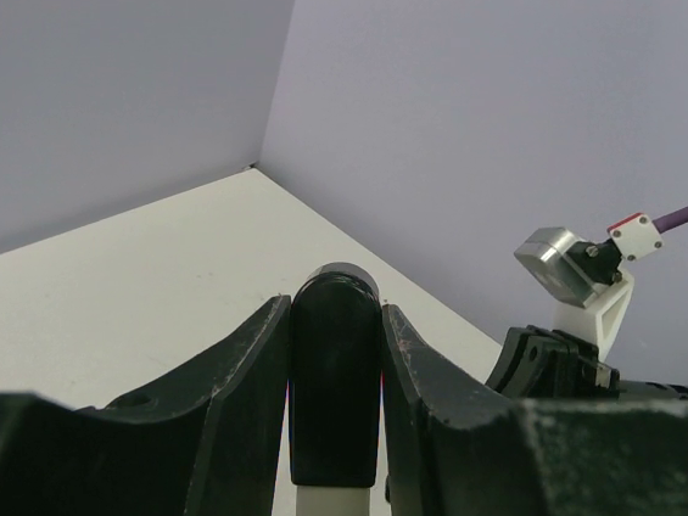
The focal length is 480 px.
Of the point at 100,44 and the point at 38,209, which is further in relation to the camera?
the point at 38,209

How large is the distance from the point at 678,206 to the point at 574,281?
17.79 inches

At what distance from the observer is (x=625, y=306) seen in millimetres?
238

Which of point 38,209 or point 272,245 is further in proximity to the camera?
point 272,245

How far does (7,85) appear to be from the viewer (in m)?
0.502

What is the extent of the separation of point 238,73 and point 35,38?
31.5cm

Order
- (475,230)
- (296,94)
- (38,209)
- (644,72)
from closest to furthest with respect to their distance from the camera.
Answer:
(644,72) < (38,209) < (475,230) < (296,94)

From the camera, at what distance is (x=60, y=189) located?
24.73 inches

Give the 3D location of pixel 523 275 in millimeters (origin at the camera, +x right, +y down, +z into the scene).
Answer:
(275, 27, 729)

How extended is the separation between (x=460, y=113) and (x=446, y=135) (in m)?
0.039

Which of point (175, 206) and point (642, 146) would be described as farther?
point (175, 206)

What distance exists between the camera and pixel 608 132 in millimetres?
594

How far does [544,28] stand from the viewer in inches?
23.29

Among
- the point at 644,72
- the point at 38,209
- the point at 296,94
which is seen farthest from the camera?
the point at 296,94

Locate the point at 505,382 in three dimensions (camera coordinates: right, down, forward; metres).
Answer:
(0.091, 0.070, 0.266)

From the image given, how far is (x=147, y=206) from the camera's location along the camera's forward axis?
75.5 centimetres

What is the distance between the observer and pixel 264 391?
79 millimetres

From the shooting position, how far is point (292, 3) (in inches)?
30.17

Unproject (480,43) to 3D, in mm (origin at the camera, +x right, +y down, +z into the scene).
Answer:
(185, -291, 640)

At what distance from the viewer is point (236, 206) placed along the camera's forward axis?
82.2 centimetres

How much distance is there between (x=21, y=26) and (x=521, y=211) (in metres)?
0.642

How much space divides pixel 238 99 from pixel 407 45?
0.292 m

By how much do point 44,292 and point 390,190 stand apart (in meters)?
0.519
